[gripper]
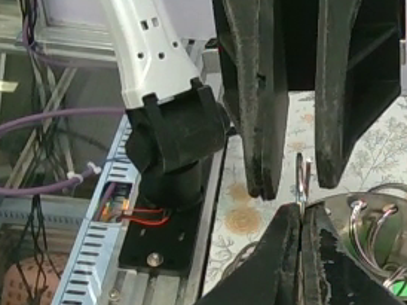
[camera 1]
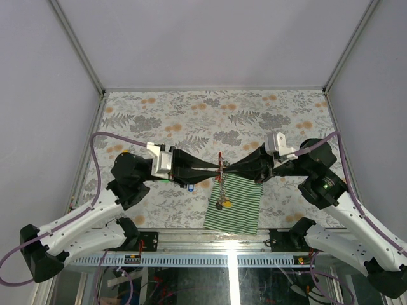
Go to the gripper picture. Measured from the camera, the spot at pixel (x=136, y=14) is 517 millimetres away.
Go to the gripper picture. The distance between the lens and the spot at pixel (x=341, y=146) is 152 millimetres.
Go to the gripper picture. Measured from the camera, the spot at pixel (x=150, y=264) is 587 millimetres away.
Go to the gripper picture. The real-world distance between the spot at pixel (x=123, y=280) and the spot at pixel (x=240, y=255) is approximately 113 millimetres.
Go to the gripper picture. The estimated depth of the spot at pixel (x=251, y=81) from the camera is 161 millimetres.
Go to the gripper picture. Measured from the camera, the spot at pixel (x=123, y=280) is 580 millimetres away.
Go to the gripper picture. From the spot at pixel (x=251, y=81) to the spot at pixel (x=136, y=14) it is 377 millimetres.
